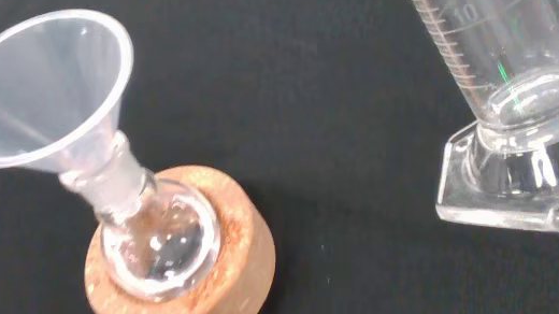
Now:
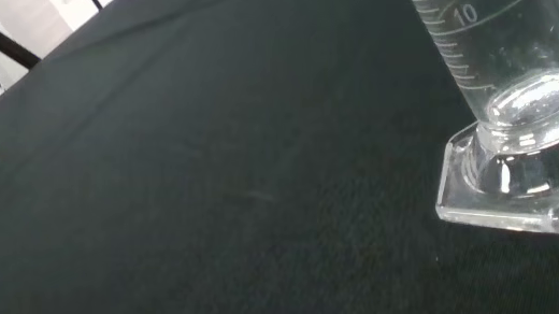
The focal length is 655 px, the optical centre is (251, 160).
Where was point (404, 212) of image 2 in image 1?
[424, 75]
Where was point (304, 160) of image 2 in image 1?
[341, 18]
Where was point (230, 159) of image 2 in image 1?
[274, 4]
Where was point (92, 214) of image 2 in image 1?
[150, 35]
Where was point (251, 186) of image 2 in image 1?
[297, 33]
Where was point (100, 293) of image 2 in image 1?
[181, 107]
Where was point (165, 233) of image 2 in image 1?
[227, 64]
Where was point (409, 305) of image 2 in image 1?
[427, 143]
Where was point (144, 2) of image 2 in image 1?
out of view
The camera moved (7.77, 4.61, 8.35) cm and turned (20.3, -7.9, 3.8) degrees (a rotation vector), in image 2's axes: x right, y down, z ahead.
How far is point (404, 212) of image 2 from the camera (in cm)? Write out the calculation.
Match in image 1: (424, 75)
Lens distortion: small
Corrected for the turn = (424, 75) rotated by (-20.3, 7.9, -3.8) degrees = (531, 296)
Parallax in x = 531 − 404 = 127 px
Pixels from centre = 531 − 251 = 280 px
Depth = (focal length × move right − pixels from centre × move ahead) / parallax = (655 × 7.77 − 280 × 8.35) / 127 = (5089.35 − 2338) / 127 = 2751.35 / 127 = 21.7 cm
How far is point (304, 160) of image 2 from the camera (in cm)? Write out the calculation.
Match in image 1: (341, 18)
Lens distortion: small
Corrected for the turn = (341, 18) rotated by (-20.3, 7.9, -3.8) degrees = (432, 244)
Parallax in x = 432 − 304 = 128 px
Pixels from centre = 432 − 251 = 181 px
Depth = (focal length × move right − pixels from centre × move ahead) / parallax = (655 × 7.77 − 181 × 8.35) / 128 = (5089.35 − 1511.35) / 128 = 3578 / 128 = 28.0 cm
